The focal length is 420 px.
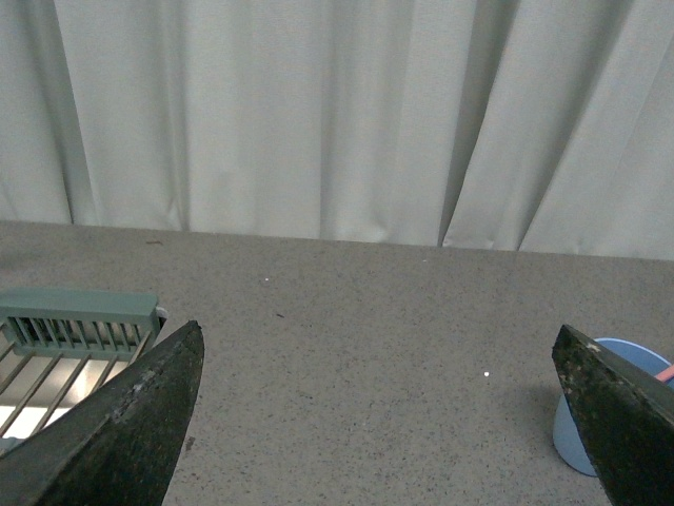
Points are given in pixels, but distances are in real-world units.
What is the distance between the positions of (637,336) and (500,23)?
1.393 ft

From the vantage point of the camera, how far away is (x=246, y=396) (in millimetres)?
411

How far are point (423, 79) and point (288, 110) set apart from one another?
0.591 ft

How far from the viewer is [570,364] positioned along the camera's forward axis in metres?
0.092

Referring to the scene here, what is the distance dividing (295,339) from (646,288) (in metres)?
0.520

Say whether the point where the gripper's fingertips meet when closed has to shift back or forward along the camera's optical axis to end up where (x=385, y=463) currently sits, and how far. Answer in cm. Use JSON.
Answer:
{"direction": "forward", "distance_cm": 26.2}

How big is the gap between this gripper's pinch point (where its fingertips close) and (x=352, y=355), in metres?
0.374

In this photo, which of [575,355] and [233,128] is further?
[233,128]

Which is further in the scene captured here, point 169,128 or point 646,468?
point 169,128

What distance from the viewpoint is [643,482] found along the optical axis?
0.073 meters

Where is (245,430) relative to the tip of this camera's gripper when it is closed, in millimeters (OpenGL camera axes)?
(-93, -137, -278)

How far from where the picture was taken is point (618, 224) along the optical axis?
643 millimetres

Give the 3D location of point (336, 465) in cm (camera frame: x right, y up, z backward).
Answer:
(0.0, -17.7, -35.9)

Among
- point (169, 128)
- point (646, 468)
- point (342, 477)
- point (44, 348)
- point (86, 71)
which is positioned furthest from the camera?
point (169, 128)

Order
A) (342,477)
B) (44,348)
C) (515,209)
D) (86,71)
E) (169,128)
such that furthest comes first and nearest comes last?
(515,209), (169,128), (86,71), (44,348), (342,477)

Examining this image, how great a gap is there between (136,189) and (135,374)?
625mm

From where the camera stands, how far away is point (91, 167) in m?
0.588

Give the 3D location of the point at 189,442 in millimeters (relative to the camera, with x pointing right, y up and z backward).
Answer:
(-130, -161, -367)

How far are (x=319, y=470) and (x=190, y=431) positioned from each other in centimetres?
12.2

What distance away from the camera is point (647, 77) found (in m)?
0.514

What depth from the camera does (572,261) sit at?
658 mm

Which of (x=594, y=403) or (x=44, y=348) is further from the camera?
(x=44, y=348)

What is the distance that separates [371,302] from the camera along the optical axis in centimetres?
54.5

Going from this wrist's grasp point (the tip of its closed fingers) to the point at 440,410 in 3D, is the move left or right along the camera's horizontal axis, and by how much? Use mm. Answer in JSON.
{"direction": "right", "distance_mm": 92}

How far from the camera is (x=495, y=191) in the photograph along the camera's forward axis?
0.612 m

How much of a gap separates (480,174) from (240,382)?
16.73 inches

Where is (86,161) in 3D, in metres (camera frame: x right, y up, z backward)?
(-0.351, 0.136, -0.586)
